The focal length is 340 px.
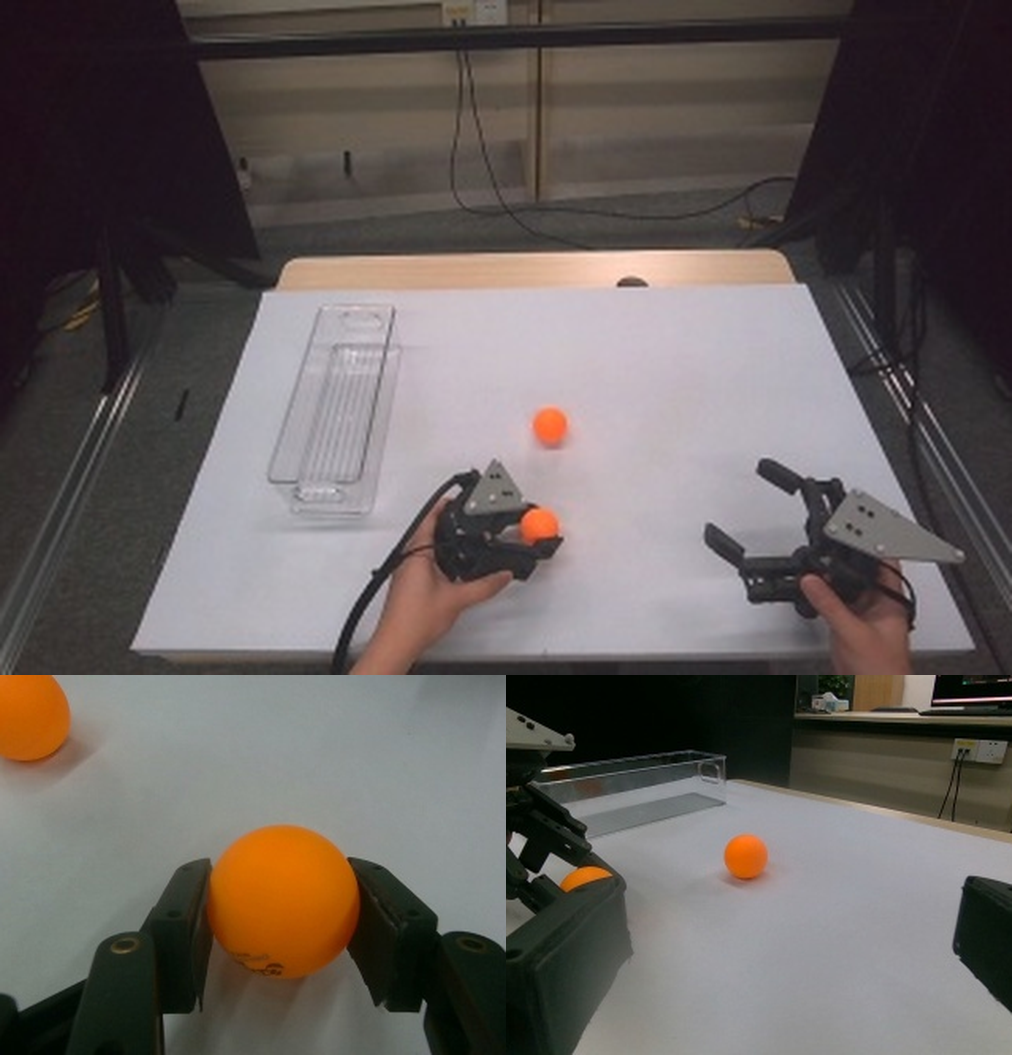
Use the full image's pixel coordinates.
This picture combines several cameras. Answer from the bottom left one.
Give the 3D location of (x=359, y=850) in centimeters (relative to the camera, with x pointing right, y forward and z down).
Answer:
(4.4, 14.2, -0.6)

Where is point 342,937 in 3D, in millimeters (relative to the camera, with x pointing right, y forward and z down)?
(19, 75, 16)

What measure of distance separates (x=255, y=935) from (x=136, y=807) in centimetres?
9.5

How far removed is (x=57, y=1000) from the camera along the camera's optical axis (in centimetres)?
6.2

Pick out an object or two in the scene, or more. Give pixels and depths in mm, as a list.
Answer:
- loose ball (9, 715): 124 mm

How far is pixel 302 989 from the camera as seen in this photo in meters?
0.11

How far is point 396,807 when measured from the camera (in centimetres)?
15.7

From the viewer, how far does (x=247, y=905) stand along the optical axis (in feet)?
0.23

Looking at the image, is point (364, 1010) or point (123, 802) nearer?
point (364, 1010)

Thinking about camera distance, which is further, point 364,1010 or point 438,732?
point 438,732

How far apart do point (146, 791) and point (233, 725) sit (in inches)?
2.40

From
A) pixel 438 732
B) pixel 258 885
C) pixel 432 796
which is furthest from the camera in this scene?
pixel 438 732

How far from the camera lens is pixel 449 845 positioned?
149 mm

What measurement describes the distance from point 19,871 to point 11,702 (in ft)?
0.20

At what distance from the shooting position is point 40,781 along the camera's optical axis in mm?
142

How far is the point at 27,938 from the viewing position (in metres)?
0.11

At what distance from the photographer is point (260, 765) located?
0.16 metres
